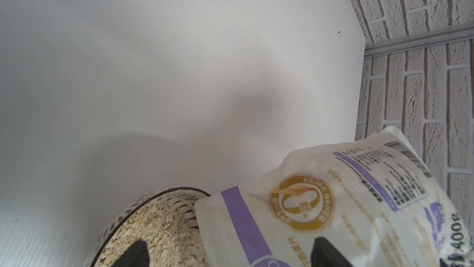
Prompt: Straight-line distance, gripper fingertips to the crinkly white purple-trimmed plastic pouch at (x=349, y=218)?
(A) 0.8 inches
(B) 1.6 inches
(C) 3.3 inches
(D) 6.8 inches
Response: (C) 3.3 inches

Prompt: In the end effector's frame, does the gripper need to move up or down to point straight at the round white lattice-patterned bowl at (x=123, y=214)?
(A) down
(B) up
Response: (A) down

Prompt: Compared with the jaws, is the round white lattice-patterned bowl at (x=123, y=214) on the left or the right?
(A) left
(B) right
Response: (A) left

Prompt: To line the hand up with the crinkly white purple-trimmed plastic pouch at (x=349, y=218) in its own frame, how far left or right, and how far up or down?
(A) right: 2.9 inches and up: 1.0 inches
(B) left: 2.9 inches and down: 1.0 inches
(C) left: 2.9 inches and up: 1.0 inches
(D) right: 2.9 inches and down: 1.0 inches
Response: (D) right: 2.9 inches and down: 1.0 inches

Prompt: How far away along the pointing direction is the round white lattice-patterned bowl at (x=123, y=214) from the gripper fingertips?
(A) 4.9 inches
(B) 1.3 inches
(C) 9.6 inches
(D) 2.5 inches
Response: (B) 1.3 inches

